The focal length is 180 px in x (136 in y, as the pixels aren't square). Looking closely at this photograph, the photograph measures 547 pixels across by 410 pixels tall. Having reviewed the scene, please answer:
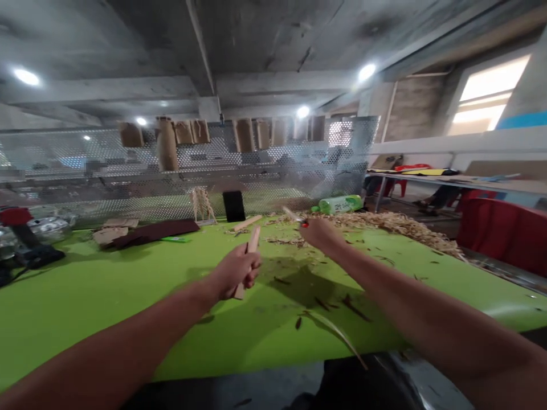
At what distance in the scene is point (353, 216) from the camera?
0.767 meters

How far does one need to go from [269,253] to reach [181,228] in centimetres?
38.5

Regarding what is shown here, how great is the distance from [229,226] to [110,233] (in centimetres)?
44.9

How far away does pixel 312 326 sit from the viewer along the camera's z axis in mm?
292

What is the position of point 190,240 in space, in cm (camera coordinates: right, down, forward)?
(-28.9, 16.4, 58.5)

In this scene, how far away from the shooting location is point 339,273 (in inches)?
17.02

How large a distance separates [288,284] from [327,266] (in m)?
0.121

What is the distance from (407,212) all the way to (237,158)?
544.4 cm

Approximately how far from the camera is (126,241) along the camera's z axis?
524 mm

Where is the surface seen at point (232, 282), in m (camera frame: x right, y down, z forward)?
(-0.070, 0.173, 0.293)

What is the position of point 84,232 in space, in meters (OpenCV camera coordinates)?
(-0.809, 0.159, 0.650)

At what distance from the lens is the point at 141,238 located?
0.544 metres

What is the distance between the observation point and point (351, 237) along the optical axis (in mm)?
628

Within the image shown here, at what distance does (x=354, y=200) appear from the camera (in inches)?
33.26

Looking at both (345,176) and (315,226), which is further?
(345,176)

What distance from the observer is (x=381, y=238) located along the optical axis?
24.36 inches

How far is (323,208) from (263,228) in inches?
12.91

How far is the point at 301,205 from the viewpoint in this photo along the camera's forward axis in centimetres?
95.0

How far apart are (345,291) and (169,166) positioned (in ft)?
2.250
